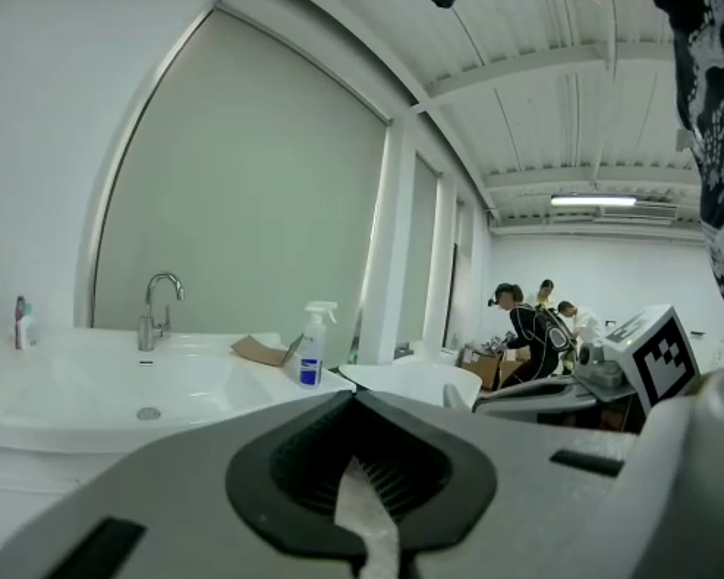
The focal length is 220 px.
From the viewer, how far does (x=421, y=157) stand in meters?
2.175

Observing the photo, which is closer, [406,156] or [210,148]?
[210,148]

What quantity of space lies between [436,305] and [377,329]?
3.561ft

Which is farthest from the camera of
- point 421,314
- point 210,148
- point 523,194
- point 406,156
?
point 523,194

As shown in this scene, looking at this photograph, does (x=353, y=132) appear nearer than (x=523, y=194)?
Yes

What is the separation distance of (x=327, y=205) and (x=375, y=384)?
106.2 centimetres

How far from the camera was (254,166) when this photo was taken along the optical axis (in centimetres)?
93.5

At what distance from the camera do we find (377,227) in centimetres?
167.2

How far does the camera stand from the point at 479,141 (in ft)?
6.987

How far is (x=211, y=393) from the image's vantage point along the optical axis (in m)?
0.581

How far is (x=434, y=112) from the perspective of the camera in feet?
5.350

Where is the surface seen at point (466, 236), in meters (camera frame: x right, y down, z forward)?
(1.522, -0.758, 2.990)

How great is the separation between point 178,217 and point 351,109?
1.421 meters

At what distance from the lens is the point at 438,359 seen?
2.387 meters

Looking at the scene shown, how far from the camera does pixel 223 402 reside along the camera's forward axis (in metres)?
0.565

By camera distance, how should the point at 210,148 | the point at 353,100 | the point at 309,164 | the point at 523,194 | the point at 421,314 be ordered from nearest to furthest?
the point at 210,148
the point at 309,164
the point at 353,100
the point at 421,314
the point at 523,194

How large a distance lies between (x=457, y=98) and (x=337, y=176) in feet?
4.285

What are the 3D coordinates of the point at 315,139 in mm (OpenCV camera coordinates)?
(-278, -929, 1185)

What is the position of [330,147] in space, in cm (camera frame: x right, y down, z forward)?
(-19.9, -93.2, 127.6)

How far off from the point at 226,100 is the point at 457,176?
257.9 cm

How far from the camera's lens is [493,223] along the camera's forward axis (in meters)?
3.625

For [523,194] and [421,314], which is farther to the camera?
[523,194]

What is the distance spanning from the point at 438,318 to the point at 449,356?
1.945ft
